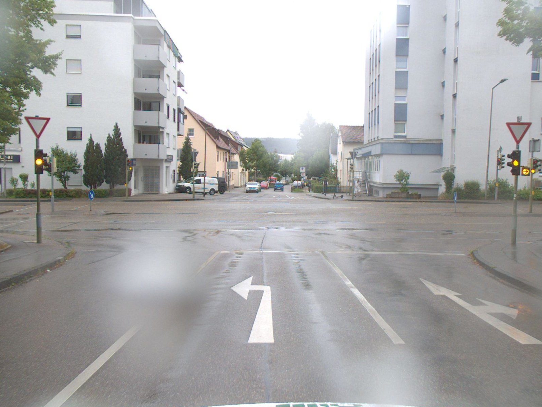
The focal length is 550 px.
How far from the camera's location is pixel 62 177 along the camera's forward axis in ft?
149

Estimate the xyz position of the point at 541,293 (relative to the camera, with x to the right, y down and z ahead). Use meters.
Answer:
(4.43, 1.40, 8.84)

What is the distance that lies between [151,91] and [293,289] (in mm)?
42235

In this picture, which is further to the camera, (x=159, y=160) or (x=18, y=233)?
(x=159, y=160)

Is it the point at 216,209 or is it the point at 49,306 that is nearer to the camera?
the point at 49,306

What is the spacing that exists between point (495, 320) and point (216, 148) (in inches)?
2898

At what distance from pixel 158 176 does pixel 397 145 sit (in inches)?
891

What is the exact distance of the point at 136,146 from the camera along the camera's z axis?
48584mm

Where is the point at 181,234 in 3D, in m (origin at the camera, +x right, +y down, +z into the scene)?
(-3.69, 1.20, 22.67)

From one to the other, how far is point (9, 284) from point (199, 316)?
15.4 feet

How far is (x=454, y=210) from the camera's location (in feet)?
106

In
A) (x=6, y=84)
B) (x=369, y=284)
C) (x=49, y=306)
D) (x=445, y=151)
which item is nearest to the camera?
(x=49, y=306)

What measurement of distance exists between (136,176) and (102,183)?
674 centimetres

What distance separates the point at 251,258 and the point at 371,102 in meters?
46.1

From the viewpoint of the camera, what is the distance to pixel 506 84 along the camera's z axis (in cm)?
4340

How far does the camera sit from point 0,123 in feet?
50.2

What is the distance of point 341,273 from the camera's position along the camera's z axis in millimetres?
10944

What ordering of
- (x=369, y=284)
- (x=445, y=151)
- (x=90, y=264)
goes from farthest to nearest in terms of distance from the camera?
(x=445, y=151), (x=90, y=264), (x=369, y=284)

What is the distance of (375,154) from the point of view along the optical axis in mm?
55129

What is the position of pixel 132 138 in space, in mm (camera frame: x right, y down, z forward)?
(-12007, -5356, 48074)

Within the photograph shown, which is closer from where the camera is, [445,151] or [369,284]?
[369,284]

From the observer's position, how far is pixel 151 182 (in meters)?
52.6

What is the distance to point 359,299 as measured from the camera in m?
8.19
